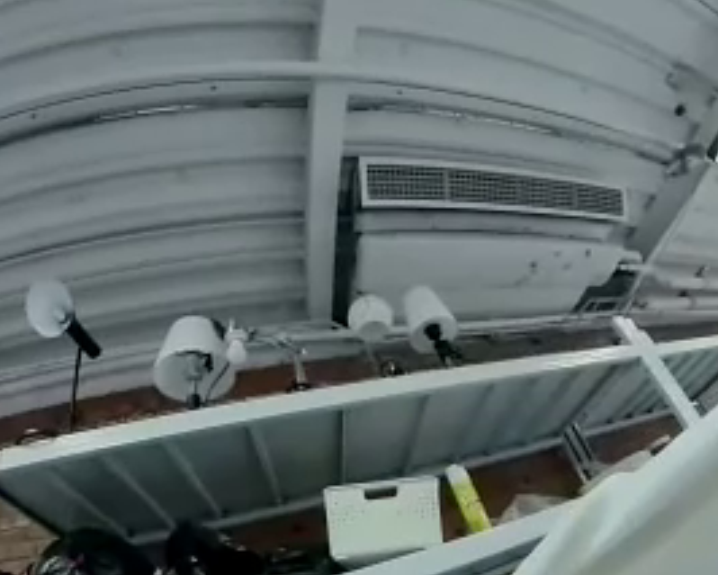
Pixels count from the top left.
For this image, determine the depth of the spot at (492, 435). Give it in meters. around 1.31 m
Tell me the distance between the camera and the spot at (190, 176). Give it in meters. around 1.56 m
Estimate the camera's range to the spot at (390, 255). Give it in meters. around 1.58 m
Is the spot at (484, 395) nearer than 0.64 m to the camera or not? no
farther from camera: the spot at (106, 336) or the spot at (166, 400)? the spot at (106, 336)
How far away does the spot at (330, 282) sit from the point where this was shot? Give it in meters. around 1.76 m
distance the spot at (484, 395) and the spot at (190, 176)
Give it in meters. around 1.29 m
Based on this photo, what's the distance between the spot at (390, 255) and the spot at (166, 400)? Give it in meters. around 1.06 m
